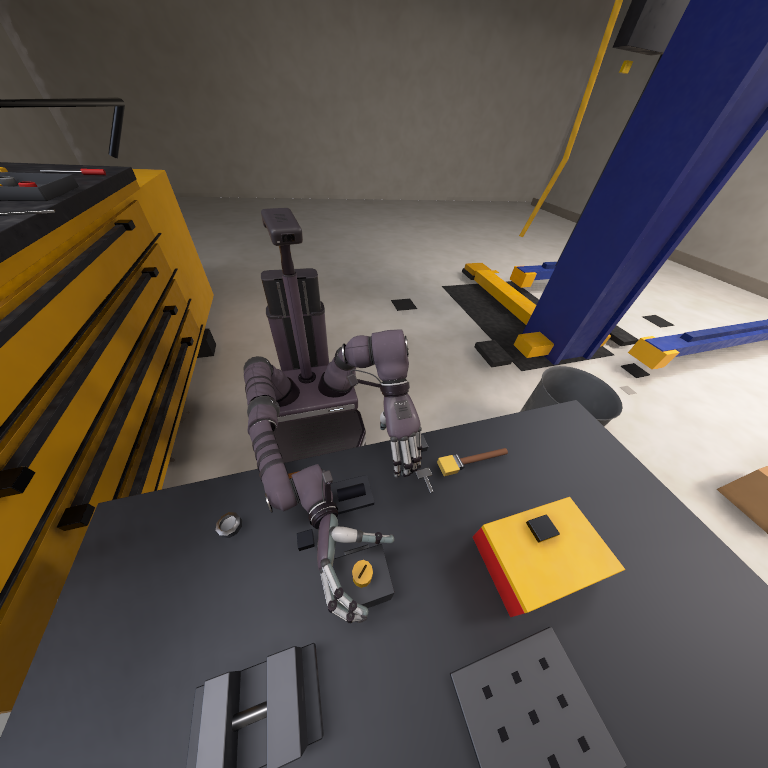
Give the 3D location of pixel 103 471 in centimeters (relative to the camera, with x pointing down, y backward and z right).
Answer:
(33.7, -105.8, -108.0)

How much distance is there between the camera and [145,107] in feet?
16.95

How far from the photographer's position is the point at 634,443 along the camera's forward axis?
2.11 m

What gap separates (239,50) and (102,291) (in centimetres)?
699.6

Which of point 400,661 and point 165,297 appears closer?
point 400,661

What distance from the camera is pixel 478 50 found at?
5.92 m

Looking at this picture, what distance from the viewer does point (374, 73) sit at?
5710 millimetres

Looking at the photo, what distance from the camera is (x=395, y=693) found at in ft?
1.80

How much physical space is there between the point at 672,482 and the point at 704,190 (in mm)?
1993

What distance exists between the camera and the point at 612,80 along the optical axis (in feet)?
20.46

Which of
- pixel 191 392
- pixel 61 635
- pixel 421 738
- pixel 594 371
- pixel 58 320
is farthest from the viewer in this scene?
pixel 594 371

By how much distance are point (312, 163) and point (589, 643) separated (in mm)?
8437

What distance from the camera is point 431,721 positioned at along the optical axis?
0.53m

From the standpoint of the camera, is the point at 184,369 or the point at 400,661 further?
the point at 184,369

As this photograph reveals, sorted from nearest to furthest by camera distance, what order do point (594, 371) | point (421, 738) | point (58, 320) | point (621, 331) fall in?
point (421, 738), point (58, 320), point (594, 371), point (621, 331)

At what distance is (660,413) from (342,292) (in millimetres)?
3433

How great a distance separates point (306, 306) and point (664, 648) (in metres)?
1.50

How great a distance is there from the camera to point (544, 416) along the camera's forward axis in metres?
1.10

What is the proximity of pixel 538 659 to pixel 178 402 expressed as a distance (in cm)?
203.6

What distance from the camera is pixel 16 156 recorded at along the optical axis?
4.02m

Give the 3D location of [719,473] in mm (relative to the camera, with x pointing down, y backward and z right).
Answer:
(643, -1972, 2409)

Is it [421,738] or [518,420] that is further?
[518,420]

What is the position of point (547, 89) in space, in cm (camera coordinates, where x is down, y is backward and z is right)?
(-721.2, -672.7, 400.4)
